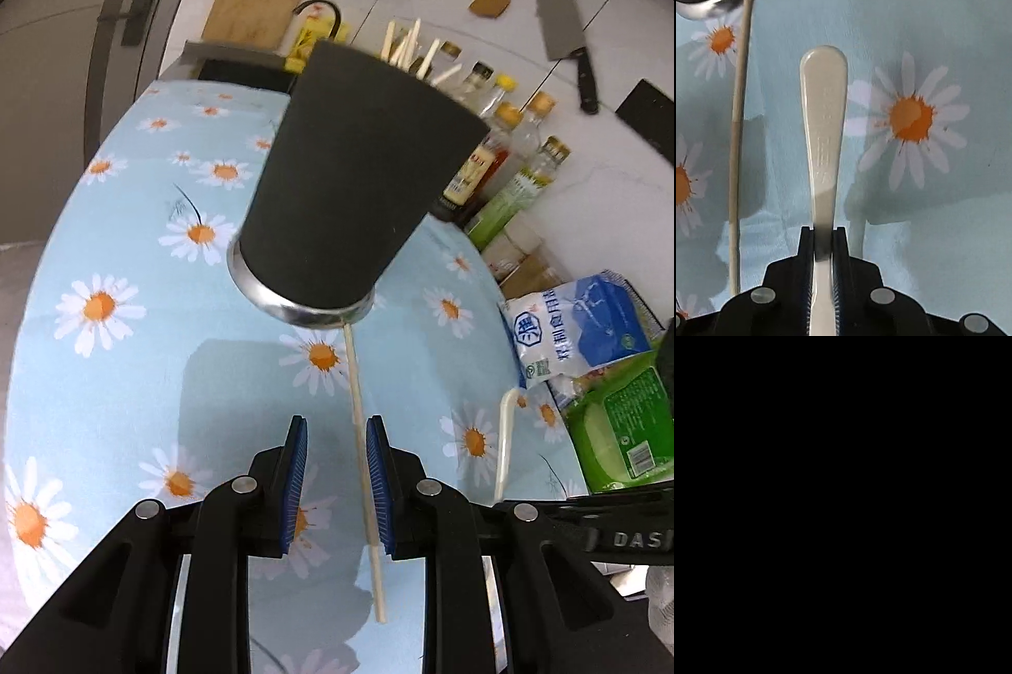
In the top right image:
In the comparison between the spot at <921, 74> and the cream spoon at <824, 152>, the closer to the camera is the cream spoon at <824, 152>.
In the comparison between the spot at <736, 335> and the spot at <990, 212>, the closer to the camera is the spot at <736, 335>.
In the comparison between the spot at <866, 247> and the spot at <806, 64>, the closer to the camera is the spot at <806, 64>.
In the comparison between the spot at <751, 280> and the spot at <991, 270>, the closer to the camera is the spot at <991, 270>.
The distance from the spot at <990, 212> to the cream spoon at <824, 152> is 9 centimeters.
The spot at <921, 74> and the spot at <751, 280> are 15 centimeters apart.
